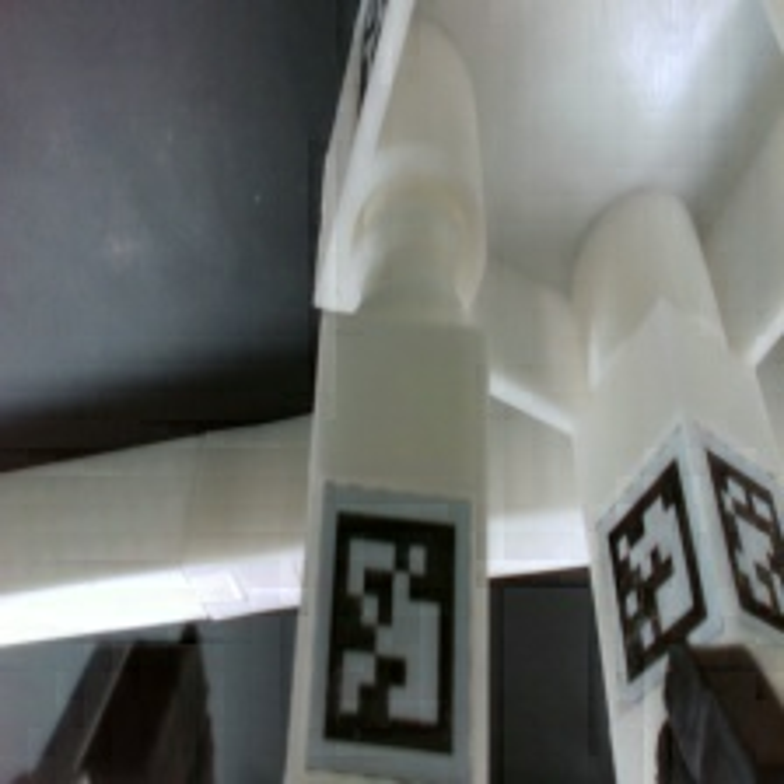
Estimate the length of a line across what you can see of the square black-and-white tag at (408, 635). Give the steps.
Real span ≈ 2.4 cm
Edge pixels: (315, 631), (468, 639)
Span in the image = √((468 - 315)² + (639 - 631)²) = 153 px
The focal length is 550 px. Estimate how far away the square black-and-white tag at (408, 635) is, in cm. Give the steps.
Depth = focal length · real span / span in the image = 550 · 2.4 / 153 = 8.6 cm
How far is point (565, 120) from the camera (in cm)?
13.4
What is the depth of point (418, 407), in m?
0.095
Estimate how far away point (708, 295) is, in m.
0.133
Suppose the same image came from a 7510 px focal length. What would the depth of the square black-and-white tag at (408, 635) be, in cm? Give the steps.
Depth = focal length · real span / span in the image = 7510 · 2.4 / 153 = 117.8 cm
